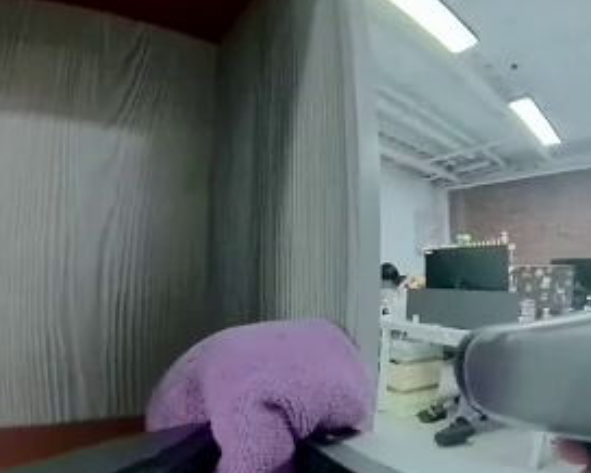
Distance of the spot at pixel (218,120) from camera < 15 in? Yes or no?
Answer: yes
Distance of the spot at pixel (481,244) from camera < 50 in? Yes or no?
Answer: no
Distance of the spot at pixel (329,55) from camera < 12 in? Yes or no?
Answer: yes
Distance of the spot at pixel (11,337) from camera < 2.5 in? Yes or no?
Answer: no
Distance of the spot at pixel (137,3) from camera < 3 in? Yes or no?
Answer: no
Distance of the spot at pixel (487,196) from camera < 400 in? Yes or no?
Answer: yes
